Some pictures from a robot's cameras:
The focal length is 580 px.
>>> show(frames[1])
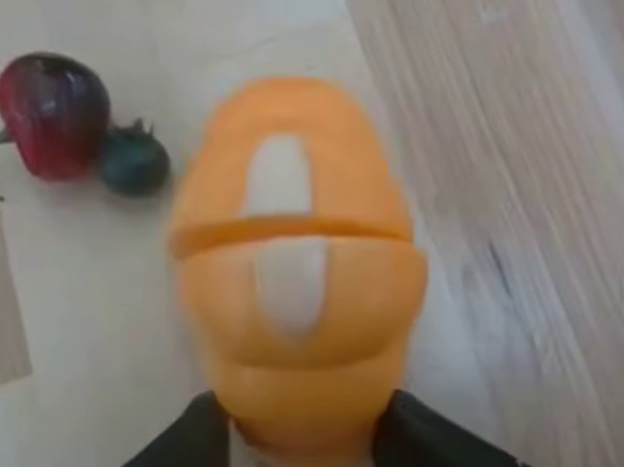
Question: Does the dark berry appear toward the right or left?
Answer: left

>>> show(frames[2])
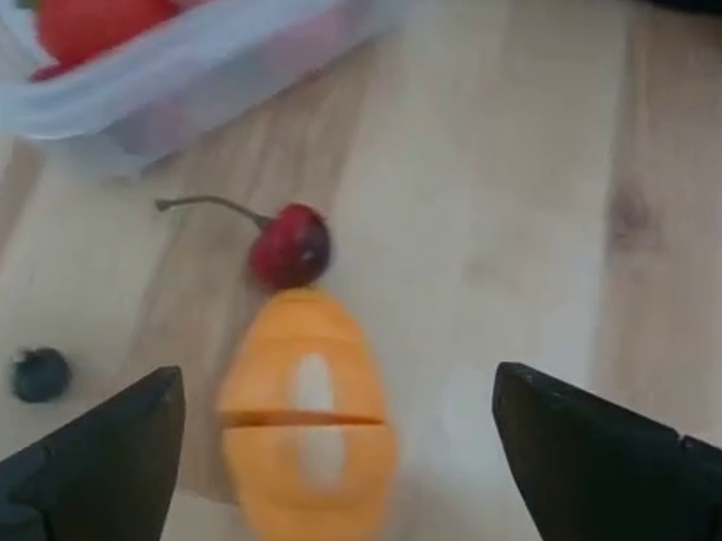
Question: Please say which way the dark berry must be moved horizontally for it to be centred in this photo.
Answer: right

